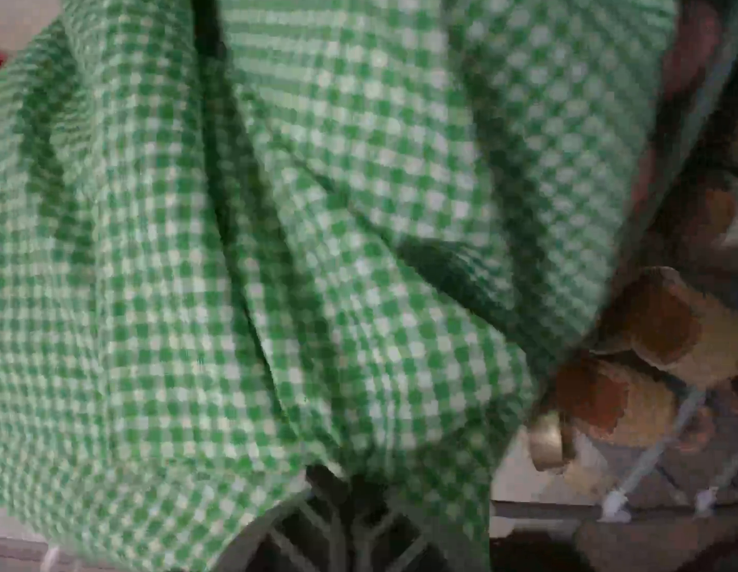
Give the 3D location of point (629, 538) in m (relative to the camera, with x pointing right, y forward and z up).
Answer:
(0.523, 0.914, -0.489)

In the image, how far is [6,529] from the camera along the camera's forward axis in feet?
0.600

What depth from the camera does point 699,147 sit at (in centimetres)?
38.6

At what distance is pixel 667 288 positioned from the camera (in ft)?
1.219

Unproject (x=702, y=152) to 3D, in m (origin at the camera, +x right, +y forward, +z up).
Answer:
(0.259, 0.383, 0.108)

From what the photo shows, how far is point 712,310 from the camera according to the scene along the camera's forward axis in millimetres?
344

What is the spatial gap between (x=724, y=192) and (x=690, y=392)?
154 millimetres

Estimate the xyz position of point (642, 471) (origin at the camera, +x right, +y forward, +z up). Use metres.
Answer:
(0.239, 0.410, -0.156)

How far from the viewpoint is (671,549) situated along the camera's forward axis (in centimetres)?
83.0

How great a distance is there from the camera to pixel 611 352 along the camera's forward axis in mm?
401

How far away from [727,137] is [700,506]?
38.6 cm

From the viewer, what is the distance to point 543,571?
87.8 centimetres

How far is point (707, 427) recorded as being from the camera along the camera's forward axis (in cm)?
50.0

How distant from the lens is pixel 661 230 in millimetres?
400
